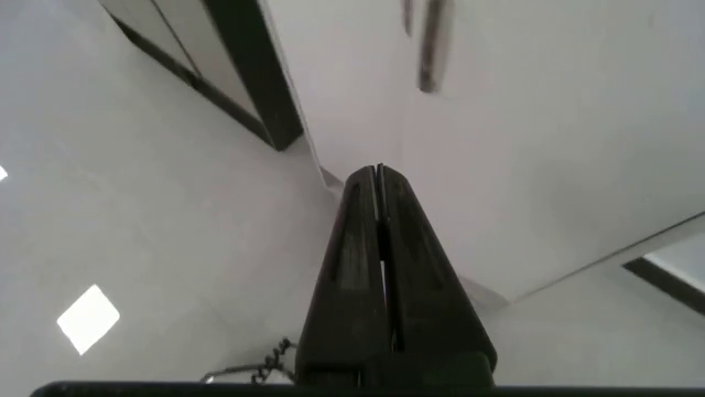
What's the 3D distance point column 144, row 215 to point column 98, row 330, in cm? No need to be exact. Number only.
31
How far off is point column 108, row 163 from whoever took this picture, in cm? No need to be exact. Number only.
109
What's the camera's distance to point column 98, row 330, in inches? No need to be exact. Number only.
35
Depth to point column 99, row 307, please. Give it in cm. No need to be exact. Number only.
92
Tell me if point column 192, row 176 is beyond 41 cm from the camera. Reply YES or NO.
YES.
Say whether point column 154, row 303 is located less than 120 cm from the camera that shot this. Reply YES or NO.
YES.
